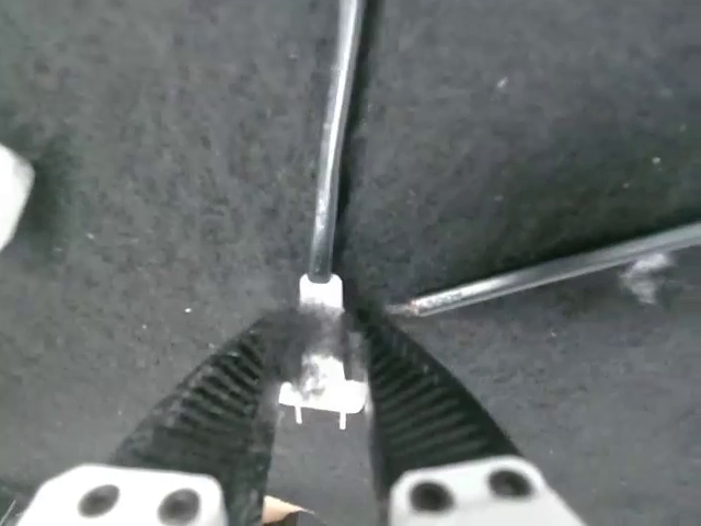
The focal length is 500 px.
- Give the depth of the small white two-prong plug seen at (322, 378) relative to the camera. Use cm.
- 12.2 cm
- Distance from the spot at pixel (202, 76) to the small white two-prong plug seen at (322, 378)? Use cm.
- 7.3 cm
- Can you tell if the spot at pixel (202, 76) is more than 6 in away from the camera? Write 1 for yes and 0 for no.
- 0
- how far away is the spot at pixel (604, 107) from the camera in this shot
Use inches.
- 3.4 in
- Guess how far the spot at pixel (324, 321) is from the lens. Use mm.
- 116 mm
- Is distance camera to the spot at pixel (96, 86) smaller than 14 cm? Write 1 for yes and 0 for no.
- 1
